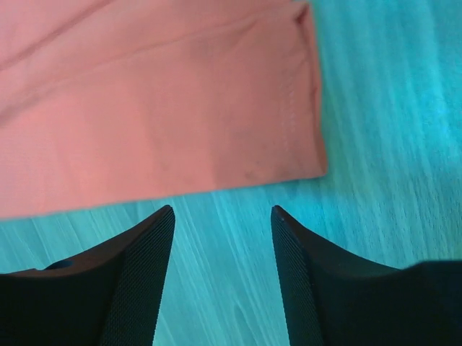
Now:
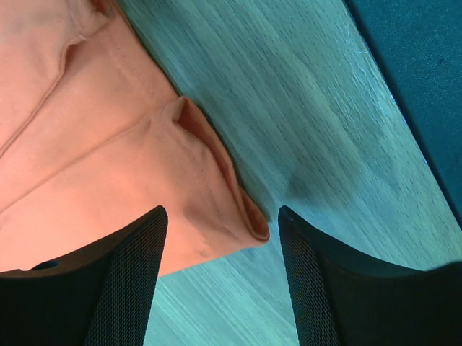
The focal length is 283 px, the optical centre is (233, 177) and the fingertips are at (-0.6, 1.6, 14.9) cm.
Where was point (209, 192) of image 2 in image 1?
[288, 109]
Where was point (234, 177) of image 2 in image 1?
[320, 98]
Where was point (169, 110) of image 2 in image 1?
[282, 14]
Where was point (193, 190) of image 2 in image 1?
[272, 104]
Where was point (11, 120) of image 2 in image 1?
out of view
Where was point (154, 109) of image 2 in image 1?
[265, 9]
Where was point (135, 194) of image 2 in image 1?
[203, 95]
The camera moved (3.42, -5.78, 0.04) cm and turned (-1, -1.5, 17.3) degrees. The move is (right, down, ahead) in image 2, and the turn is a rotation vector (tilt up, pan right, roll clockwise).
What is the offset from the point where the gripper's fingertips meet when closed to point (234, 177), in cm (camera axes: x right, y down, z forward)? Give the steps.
Match in image 1: (320, 98)
Lens distortion: small
Without the rotation = (320, 98) rotated by (1, 1.5, -17.3) degrees = (300, 68)
Parallax in y = 68 − 177 = -109 px
Pixels from centre = 68 − 177 = -109 px
Depth = (focal length × move down − pixels from centre × move ahead) ÷ parallax = (283 × (-5.78) − (-109) × 0.04) ÷ (-109) = (-1635.74 − (-4.36)) ÷ (-109) = -1631.38 ÷ (-109) = 15.0 cm
Right of the camera = (x − centre x) × depth ÷ focal length = (234 − 233) × 15.0 ÷ 283 = 0.1 cm
Down from the camera = (y − centre y) × depth ÷ focal length = (177 − 177) × 15.0 ÷ 283 = 0.0 cm
From the fingertips = (right, down, depth) − fingertips = (0.1, 0.0, 15.0) − (-0.6, 1.6, 14.9) = (0.7, -1.6, 0.1) cm
If I closed now, would that point be between the fingertips? maybe
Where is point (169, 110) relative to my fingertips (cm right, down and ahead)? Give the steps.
Match in image 1: (282, 14)
Lens distortion: small
Without the rotation = (282, 14) rotated by (1, 1.5, -17.3) degrees = (238, -1)
Parallax in y = -1 − 110 = -111 px
Pixels from centre = -1 − 177 = -178 px
Depth = (focal length × move down − pixels from centre × move ahead) ÷ parallax = (283 × (-5.78) − (-178) × 0.04) ÷ (-111) = (-1635.74 − (-7.12)) ÷ (-111) = -1628.62 ÷ (-111) = 14.7 cm
Right of the camera = (x − centre x) × depth ÷ focal length = (169 − 233) × 14.7 ÷ 283 = -3.3 cm
Down from the camera = (y − centre y) × depth ÷ focal length = (110 − 177) × 14.7 ÷ 283 = -3.5 cm
From the fingertips = (right, down, depth) − fingertips = (-3.3, -3.5, 14.7) − (-0.6, 1.6, 14.9) = (-2.7, -5.1, -0.2) cm
If I closed now, would that point be between the fingertips? no
